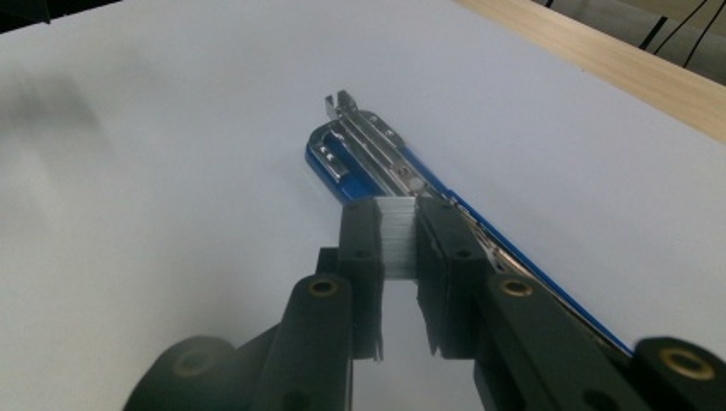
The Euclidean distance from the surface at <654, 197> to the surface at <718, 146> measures 7 cm.
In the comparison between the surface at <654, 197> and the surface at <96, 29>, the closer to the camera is the surface at <654, 197>.
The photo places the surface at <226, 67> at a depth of 33 cm.
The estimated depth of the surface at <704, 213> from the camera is 22 cm.
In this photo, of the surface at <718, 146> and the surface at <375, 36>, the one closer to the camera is the surface at <718, 146>.
